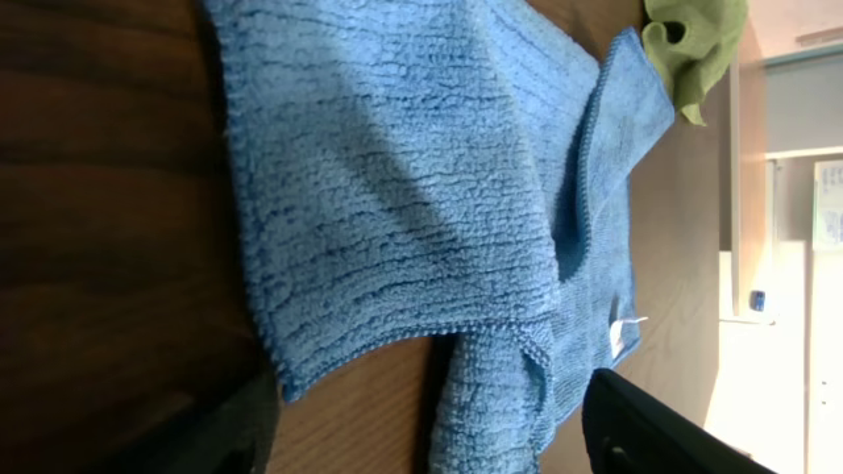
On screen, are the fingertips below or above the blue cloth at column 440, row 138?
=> below
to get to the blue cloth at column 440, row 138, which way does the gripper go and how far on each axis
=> 1 cm right, 4 cm up, 5 cm forward
